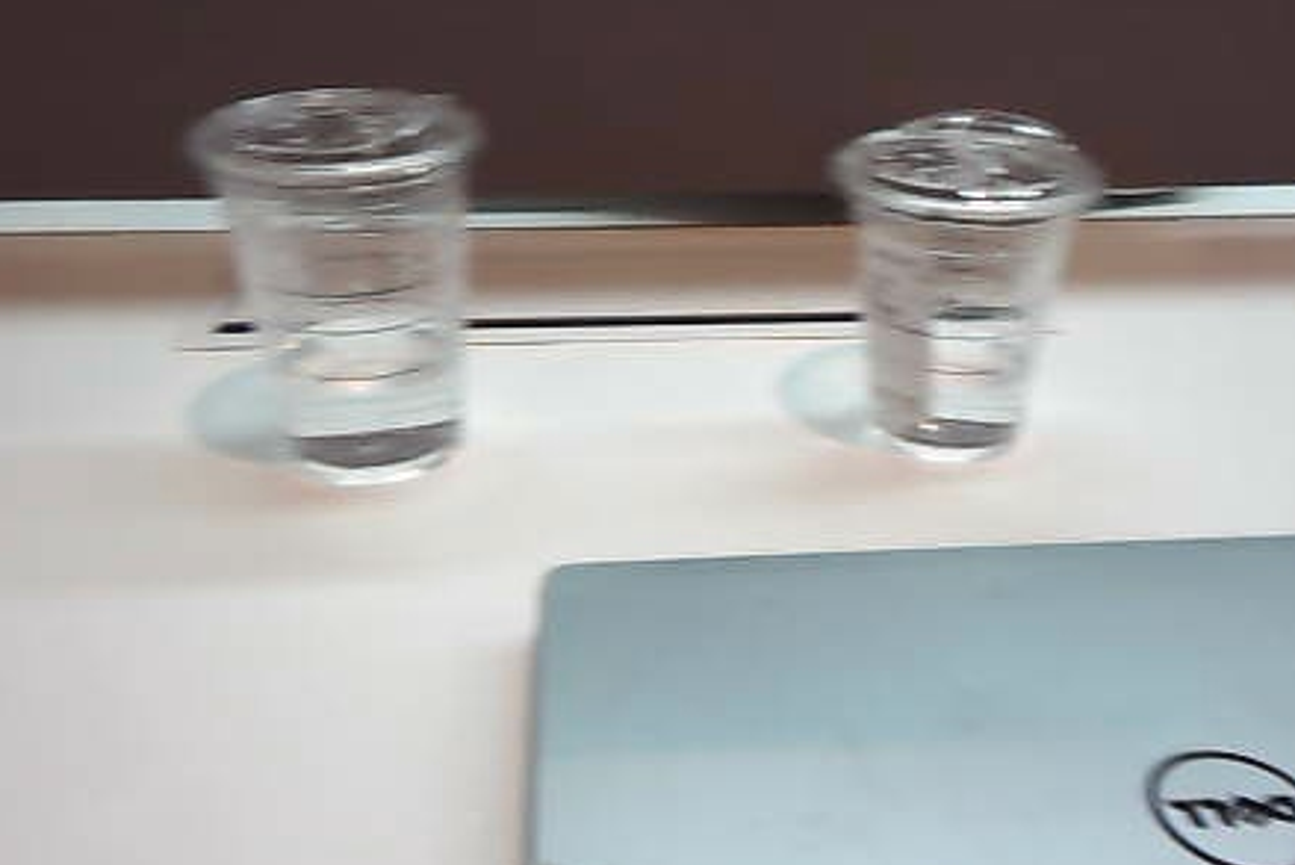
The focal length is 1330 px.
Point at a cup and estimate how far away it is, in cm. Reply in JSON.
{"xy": [340, 181], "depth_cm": 42.8}
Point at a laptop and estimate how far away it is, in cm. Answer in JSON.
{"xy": [1278, 792], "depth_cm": 31.9}
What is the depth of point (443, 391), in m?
0.491
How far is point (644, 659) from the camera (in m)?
0.363
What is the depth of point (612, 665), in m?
0.361
